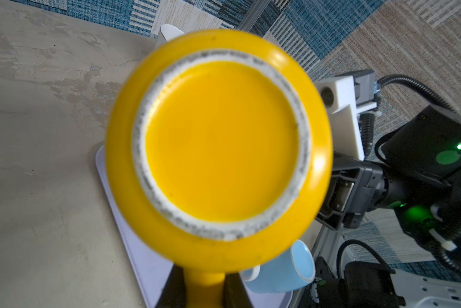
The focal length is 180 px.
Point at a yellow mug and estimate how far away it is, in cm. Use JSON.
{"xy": [218, 136], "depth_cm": 5.1}
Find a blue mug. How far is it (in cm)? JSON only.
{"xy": [286, 274], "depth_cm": 27.2}
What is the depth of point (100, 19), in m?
0.455
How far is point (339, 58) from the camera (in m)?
0.542
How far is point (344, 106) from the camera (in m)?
0.176
